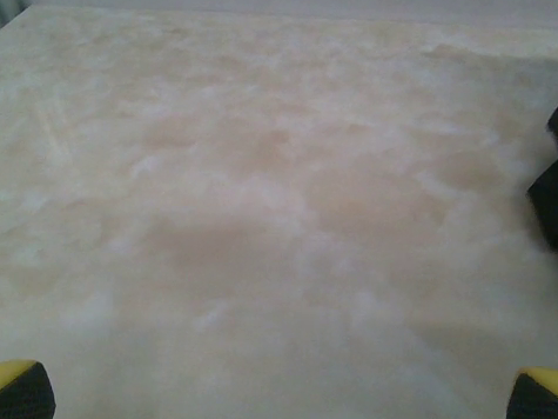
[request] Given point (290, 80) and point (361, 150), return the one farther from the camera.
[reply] point (290, 80)
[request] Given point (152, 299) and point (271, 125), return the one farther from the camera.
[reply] point (271, 125)
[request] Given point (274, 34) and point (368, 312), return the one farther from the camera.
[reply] point (274, 34)
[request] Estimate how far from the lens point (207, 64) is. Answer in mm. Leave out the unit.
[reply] 340
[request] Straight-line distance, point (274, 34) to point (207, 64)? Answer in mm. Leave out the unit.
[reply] 71
